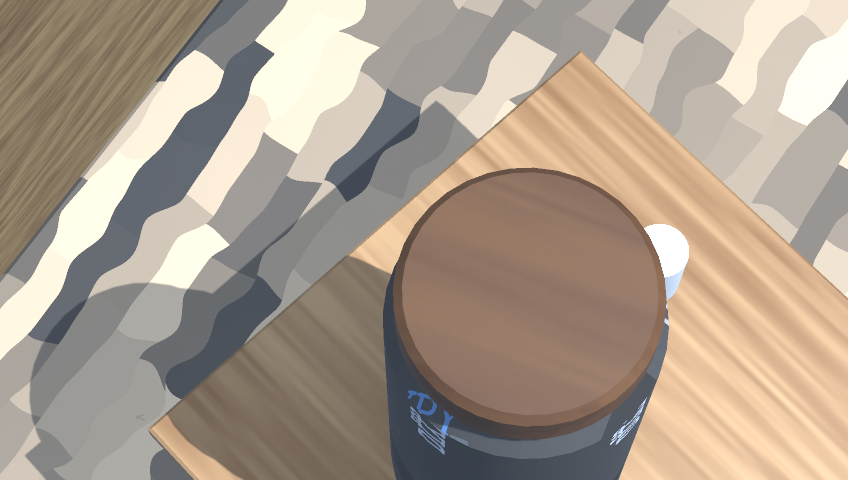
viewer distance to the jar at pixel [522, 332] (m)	0.429
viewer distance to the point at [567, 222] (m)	0.438
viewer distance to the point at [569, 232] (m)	0.437
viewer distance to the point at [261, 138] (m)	0.716
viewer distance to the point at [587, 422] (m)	0.431
